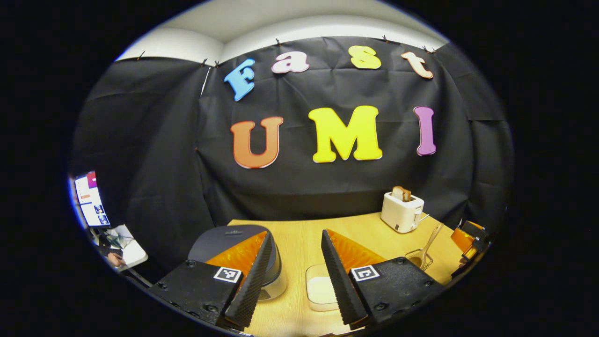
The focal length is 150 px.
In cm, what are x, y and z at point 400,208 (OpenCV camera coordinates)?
(42.1, 18.1, 48.7)

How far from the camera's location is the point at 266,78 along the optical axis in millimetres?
689

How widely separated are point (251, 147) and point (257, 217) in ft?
1.460

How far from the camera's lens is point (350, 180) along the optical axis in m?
0.667

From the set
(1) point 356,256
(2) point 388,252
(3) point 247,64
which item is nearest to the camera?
(1) point 356,256

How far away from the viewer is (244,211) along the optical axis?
0.793 meters

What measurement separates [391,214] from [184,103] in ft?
4.428

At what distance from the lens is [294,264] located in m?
0.398

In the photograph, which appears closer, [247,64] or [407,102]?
[407,102]

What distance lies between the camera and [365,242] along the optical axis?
1.546 feet

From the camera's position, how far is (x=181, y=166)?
0.675 meters

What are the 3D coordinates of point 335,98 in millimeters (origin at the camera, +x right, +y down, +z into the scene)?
(179, -388, 625)

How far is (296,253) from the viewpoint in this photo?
0.464 metres

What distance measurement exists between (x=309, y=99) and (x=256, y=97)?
30.0 centimetres

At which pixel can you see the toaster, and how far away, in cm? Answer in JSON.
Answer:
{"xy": [401, 210], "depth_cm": 48.2}

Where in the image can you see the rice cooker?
(234, 243)

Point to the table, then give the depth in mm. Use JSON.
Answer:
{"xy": [299, 234], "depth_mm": 605}

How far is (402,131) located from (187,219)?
1309mm

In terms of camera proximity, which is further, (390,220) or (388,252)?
(390,220)

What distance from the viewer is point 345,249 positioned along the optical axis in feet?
0.331
